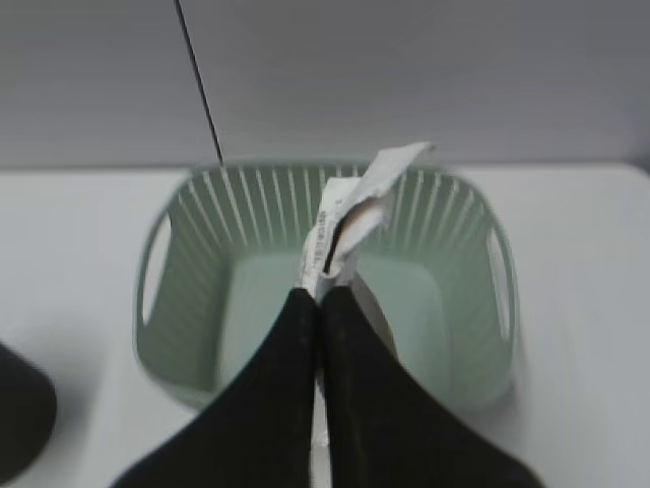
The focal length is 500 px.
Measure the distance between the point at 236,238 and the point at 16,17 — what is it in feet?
0.670

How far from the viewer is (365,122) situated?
0.407 metres

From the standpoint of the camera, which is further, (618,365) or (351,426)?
(618,365)

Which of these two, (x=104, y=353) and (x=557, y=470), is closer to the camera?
(x=557, y=470)

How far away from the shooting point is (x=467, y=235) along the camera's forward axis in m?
0.317

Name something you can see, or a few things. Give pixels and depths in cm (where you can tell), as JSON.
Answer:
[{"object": "basket", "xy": [184, 345], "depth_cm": 29.9}, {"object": "paper", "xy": [349, 218]}]

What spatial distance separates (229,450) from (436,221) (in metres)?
0.284

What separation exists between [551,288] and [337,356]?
1.013 ft

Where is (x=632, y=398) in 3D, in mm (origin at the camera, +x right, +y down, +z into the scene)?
(191, 108, 314)

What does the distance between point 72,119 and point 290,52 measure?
0.190m

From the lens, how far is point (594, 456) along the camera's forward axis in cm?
29.6

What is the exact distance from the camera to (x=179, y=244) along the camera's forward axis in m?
0.314

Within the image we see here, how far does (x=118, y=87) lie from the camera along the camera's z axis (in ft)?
1.247

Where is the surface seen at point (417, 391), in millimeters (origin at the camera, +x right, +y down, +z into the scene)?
(14, 26, 77)

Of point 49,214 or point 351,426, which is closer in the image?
point 351,426

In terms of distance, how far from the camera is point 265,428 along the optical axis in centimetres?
6.7

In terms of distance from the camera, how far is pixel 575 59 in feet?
1.148

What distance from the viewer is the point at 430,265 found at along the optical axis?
13.95 inches
